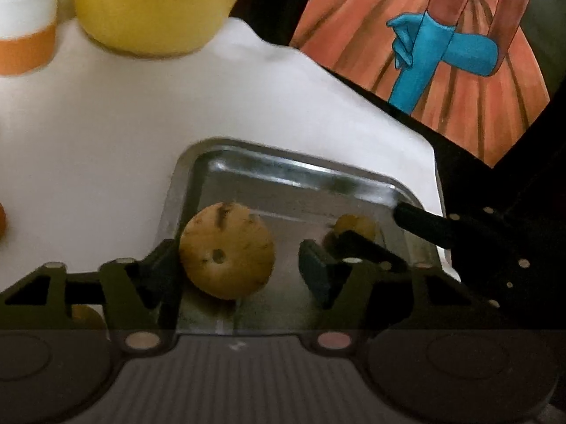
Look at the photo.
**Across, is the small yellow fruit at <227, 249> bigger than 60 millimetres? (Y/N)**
N

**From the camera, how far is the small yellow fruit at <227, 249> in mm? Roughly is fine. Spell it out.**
one hundred fifty-three millimetres

